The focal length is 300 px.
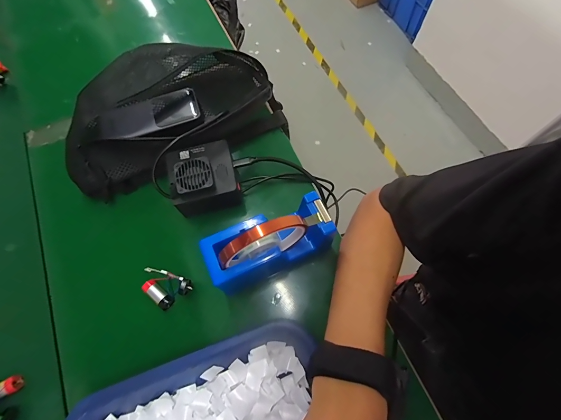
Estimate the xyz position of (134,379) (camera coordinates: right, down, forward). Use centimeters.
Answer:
(-13.8, 16.0, 27.9)

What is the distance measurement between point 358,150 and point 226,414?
111.4 cm

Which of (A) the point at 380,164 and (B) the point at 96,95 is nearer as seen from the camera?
(B) the point at 96,95

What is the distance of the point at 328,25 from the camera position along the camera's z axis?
1625 mm

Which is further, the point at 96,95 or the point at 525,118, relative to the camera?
the point at 525,118

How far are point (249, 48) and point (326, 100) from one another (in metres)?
0.488

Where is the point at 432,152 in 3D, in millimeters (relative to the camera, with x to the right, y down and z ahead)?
(667, -252, 1322)

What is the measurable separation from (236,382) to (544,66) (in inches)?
60.61

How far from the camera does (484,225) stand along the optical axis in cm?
22.5

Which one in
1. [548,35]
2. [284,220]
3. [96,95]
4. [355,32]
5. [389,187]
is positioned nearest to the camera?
[284,220]

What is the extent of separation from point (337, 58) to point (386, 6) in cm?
37.3

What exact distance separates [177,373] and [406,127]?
1.372 meters

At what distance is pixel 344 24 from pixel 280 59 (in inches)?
16.03

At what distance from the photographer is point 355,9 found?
159.8cm

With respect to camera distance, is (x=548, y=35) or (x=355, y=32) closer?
(x=548, y=35)

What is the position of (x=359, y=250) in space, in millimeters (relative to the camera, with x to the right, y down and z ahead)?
(78, 40, 298)

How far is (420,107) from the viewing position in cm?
135.7

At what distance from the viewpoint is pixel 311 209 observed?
0.980 feet

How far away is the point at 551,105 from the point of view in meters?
1.242

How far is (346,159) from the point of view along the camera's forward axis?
1.215m

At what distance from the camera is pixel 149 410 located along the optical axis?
29.2cm

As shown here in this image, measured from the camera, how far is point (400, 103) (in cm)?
139.0

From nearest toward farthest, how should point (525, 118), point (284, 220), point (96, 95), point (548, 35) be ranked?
point (284, 220)
point (96, 95)
point (548, 35)
point (525, 118)
